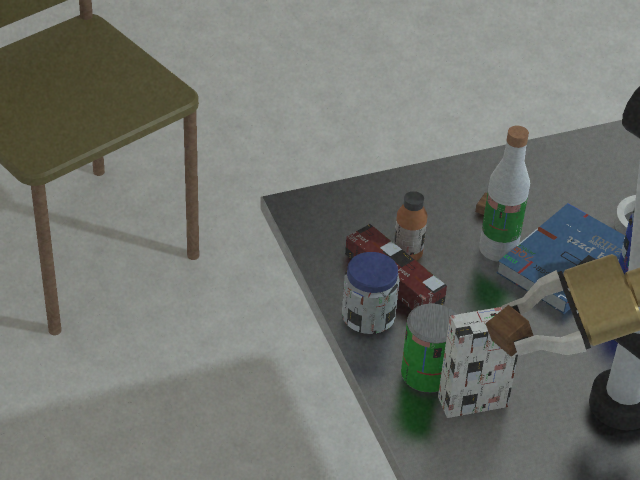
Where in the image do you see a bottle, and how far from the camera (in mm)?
(506,198), 2164 mm

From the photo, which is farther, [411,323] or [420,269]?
[420,269]

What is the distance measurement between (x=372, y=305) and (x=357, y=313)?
3.0cm

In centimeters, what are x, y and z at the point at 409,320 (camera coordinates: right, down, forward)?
(12.2, 11.0, 200.1)

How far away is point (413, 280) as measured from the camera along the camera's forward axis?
2.159 metres

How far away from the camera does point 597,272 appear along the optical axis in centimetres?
165.9

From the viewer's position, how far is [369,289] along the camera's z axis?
206.4 cm

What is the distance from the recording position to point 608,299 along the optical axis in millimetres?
1630

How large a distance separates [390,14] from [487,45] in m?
0.297

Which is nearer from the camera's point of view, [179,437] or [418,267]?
[418,267]

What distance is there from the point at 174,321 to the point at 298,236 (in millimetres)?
1037

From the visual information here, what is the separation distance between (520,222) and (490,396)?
12.57 inches

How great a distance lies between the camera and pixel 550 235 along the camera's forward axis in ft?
7.421

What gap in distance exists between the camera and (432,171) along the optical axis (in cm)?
240.1

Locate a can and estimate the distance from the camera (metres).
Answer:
(425,346), 1.985 metres

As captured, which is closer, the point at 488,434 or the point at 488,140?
the point at 488,434

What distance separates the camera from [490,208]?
2.195 metres

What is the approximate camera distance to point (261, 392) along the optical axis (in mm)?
3112

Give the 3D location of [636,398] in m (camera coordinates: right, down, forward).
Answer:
(0.431, 0.216, 1.998)
